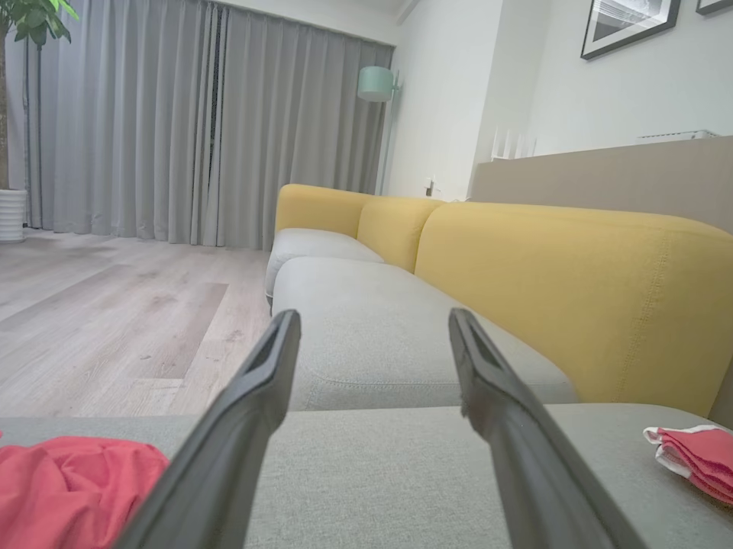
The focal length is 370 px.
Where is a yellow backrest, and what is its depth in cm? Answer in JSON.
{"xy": [614, 287], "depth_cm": 73.2}
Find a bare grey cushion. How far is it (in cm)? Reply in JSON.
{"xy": [373, 355], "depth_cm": 65.5}
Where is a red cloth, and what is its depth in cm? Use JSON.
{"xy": [51, 494], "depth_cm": 19.4}
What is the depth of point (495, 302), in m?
1.09
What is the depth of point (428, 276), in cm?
157.0
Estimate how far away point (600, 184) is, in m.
1.16
